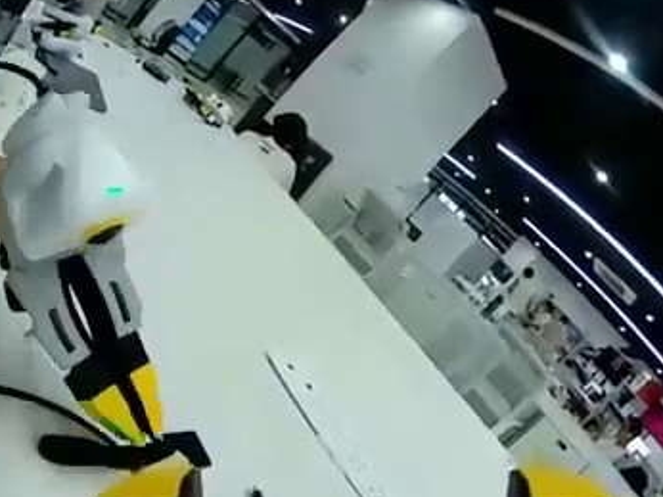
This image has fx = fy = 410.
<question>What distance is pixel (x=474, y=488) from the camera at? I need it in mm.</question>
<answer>550mm.</answer>
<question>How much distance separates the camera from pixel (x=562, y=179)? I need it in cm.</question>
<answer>435cm.</answer>
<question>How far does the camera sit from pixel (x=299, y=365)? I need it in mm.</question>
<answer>520mm.</answer>
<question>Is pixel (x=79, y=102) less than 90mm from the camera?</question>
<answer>No.</answer>
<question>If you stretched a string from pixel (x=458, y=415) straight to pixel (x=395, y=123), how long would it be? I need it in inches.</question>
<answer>98in.</answer>
